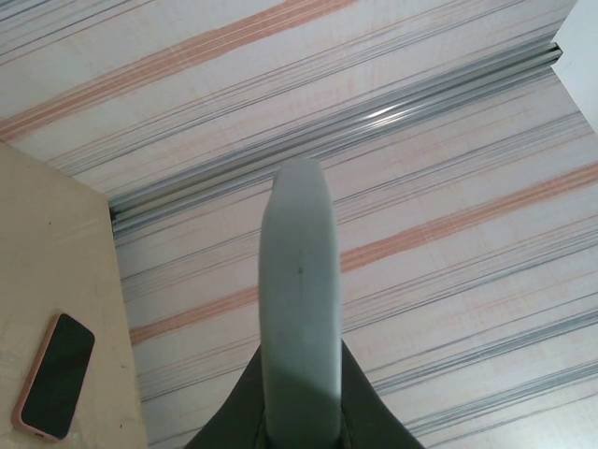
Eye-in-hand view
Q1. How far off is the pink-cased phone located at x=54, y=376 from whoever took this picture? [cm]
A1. 44.7

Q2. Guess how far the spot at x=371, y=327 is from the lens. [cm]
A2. 65.1

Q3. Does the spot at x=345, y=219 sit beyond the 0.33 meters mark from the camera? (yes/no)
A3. yes

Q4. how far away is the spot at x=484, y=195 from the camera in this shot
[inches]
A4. 27.0

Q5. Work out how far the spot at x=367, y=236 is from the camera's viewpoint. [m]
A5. 0.697

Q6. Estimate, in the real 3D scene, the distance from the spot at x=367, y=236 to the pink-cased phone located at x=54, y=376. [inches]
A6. 20.8

